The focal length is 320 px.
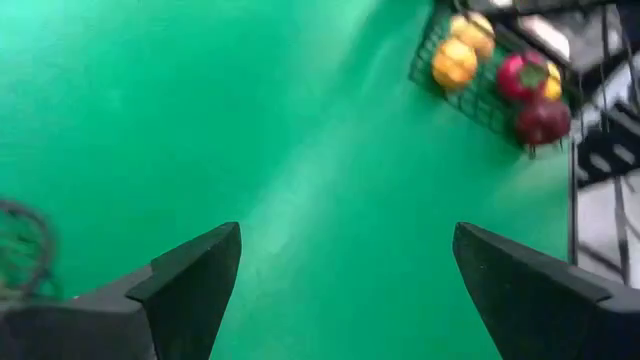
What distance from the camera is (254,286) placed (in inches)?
11.12

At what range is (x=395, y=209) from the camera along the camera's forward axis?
1.205 feet

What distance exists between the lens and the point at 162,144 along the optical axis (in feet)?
0.99

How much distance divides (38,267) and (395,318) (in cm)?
29.9

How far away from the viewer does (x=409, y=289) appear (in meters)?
0.34

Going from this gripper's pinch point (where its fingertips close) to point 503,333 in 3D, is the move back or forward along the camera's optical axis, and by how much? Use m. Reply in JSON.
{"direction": "back", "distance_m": 0.026}

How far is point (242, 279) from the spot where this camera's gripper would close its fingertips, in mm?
200

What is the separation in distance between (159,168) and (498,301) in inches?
11.28

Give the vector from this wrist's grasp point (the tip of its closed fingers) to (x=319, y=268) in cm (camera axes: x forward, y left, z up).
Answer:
(20.0, 1.2, -6.3)

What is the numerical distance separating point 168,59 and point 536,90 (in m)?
0.49

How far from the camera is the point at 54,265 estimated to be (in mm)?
238

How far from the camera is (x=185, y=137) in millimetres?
311

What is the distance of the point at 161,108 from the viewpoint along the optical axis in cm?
31.3

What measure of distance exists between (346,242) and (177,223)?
0.526 ft

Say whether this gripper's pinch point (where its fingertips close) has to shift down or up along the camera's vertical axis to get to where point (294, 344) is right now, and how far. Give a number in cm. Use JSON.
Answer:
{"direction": "down", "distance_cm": 12.0}

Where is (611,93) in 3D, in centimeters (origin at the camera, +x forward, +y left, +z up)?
(55.5, -50.1, 15.5)

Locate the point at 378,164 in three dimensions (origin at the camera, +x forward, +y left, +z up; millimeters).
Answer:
(382, -67, 22)

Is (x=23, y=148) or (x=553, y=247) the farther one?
(x=553, y=247)

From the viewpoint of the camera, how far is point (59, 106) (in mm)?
281

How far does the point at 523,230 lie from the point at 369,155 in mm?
237

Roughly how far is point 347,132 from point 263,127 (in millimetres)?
100

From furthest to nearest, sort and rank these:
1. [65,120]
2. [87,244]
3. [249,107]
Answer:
[249,107] → [65,120] → [87,244]

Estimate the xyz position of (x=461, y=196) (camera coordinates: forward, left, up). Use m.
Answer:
(0.411, -0.178, -0.017)

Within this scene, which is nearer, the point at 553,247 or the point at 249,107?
the point at 249,107

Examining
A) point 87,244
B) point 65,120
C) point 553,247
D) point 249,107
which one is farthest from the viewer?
point 553,247

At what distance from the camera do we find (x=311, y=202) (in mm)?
333
